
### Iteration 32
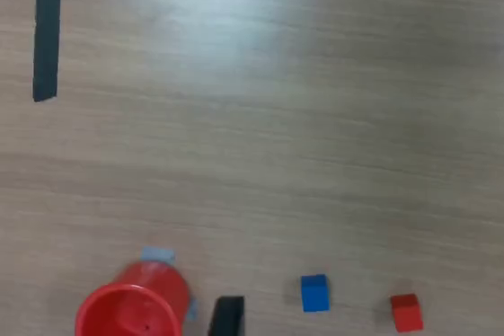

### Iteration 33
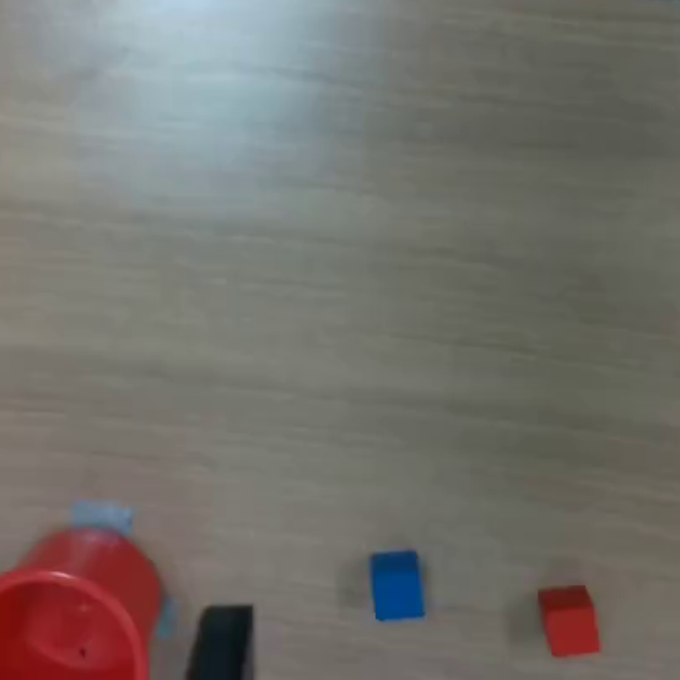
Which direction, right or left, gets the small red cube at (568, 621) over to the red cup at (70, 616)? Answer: Left.
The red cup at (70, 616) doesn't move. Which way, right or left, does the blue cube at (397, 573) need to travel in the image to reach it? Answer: Left.
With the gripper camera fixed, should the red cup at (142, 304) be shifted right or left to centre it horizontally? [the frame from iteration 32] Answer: Right.
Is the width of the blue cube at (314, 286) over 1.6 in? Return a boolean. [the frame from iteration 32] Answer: False
